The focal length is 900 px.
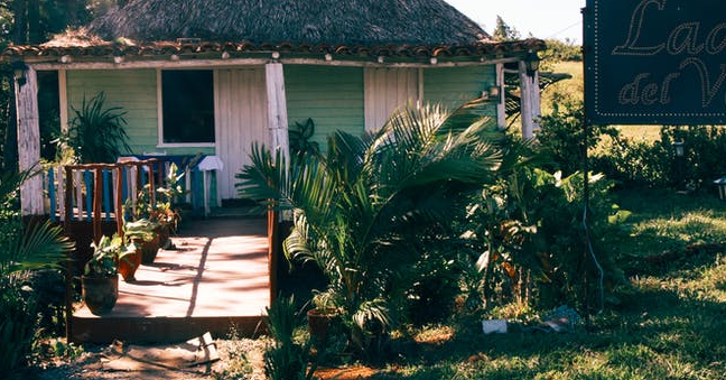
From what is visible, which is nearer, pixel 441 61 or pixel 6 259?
pixel 6 259

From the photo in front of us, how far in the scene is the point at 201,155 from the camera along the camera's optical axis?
43.1 ft

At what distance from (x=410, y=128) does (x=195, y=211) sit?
651cm

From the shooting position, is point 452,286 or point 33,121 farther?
point 33,121

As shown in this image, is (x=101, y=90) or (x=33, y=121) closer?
(x=33, y=121)

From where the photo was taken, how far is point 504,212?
287 inches

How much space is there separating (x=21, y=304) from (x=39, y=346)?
0.42 meters

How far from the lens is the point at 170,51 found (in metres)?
11.0

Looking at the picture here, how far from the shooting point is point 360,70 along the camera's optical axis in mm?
13464

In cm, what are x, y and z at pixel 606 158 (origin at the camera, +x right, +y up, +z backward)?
(435, 56, -1615)

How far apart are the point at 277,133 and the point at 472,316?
4.34 meters

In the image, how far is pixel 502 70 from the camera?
502 inches

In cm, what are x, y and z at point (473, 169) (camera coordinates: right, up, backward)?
(74, 14, -604)

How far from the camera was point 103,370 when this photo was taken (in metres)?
6.95

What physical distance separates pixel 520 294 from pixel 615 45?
94.8 inches

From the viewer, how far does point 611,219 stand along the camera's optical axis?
7319 mm

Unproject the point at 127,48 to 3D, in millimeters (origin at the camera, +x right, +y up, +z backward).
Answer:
(-2891, 1731, -10972)

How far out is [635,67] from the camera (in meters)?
6.20

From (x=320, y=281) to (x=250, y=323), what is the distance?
7.83 ft

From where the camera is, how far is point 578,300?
23.4ft

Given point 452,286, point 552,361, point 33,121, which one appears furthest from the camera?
point 33,121

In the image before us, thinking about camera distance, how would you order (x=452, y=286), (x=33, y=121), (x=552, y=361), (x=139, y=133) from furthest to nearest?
(x=139, y=133) → (x=33, y=121) → (x=452, y=286) → (x=552, y=361)

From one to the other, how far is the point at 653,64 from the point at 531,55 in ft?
19.7
